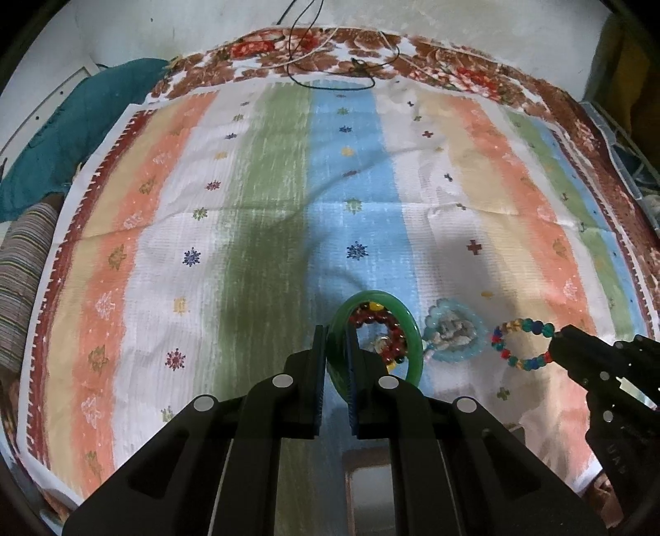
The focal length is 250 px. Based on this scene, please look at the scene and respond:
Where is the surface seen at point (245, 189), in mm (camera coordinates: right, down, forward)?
(-114, -105, 300)

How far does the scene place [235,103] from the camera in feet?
1.327

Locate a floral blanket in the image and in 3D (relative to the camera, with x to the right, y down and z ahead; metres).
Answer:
[466, 74], at (0.395, -0.588, 0.506)

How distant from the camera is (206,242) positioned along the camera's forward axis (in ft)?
0.860

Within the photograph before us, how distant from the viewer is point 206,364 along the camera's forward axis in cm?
20.2

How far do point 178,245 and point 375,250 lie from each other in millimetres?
229

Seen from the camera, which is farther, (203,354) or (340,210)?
(340,210)

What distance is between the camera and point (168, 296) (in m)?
0.230

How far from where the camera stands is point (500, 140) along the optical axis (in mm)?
397

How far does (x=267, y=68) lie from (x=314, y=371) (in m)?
0.701

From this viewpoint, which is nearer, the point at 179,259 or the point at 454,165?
the point at 179,259

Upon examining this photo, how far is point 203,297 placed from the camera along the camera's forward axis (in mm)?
233

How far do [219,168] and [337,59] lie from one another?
1.617ft

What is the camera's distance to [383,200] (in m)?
0.296

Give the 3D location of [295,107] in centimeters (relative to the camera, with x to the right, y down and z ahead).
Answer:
(-7.1, -30.1, 39.2)

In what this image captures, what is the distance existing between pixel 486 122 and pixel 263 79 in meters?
0.526

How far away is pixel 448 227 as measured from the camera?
280mm

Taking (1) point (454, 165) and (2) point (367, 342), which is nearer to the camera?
(2) point (367, 342)
